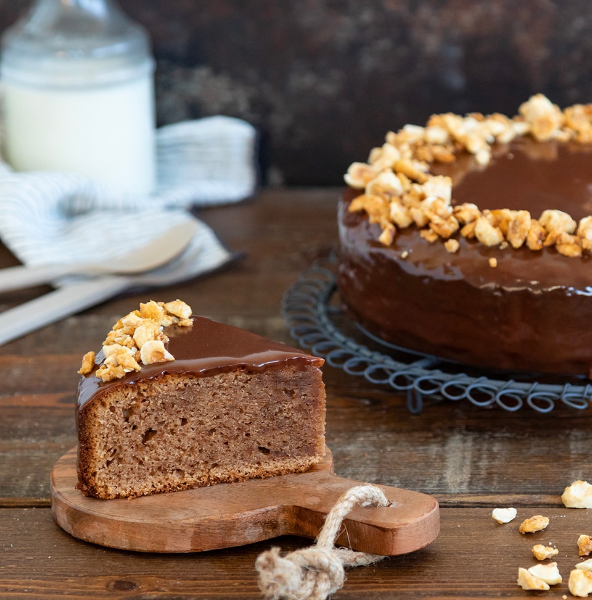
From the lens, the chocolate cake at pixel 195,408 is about 58 centimeters away.
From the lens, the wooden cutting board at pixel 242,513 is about 56 centimeters away.
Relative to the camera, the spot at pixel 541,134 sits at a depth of 78 centimeters.
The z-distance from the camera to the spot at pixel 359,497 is 55 centimeters.
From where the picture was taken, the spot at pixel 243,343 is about 60 centimeters away.
